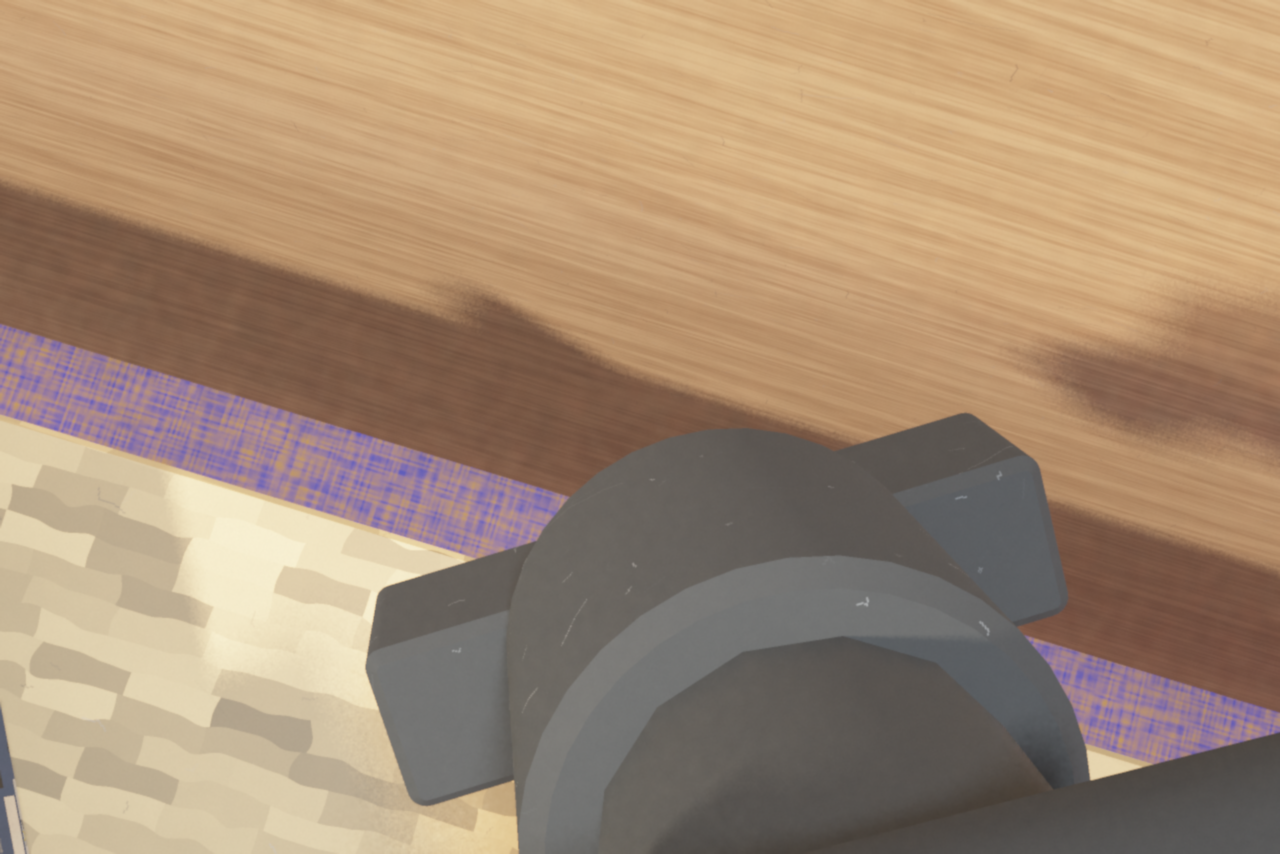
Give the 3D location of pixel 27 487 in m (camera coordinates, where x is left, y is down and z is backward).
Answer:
(0.194, 0.019, -0.515)

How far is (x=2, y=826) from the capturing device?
478mm

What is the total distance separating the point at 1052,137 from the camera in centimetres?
38.6

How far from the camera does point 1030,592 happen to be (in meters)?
0.267

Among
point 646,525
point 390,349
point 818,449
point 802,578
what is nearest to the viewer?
point 802,578

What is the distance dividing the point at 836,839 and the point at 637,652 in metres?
0.048

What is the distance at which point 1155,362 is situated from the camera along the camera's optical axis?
0.526 m

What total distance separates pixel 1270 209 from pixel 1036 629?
865 mm

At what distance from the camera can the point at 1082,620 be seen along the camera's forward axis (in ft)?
3.631

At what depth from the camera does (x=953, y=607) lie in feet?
0.624

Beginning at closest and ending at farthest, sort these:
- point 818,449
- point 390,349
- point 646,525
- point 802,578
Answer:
point 802,578
point 646,525
point 818,449
point 390,349

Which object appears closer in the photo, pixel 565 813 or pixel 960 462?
pixel 565 813

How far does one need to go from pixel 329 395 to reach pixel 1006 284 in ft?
2.308

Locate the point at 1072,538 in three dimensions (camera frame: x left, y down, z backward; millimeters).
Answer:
(-225, 58, -844)

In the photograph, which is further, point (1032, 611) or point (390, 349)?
point (390, 349)

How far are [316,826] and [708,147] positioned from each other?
0.240m

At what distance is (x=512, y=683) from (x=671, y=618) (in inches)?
2.00

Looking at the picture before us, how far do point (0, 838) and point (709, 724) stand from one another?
1.199ft

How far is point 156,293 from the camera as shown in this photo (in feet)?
3.062

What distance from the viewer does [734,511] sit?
0.210 m

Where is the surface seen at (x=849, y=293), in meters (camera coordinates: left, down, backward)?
(-0.071, -0.045, -0.550)

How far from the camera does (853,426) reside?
0.742m

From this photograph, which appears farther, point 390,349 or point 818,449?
point 390,349
